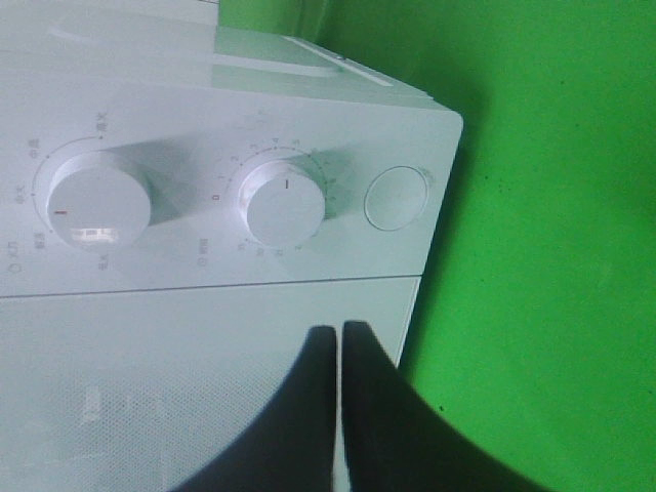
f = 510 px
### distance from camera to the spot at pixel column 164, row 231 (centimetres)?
22.7 centimetres

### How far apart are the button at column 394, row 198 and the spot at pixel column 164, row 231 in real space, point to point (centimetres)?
10.9 centimetres

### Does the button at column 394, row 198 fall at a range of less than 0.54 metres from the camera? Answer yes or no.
yes

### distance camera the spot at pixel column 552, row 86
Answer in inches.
8.8 inches

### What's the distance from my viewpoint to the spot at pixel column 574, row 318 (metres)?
0.205 metres

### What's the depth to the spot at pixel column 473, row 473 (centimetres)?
6.5 centimetres

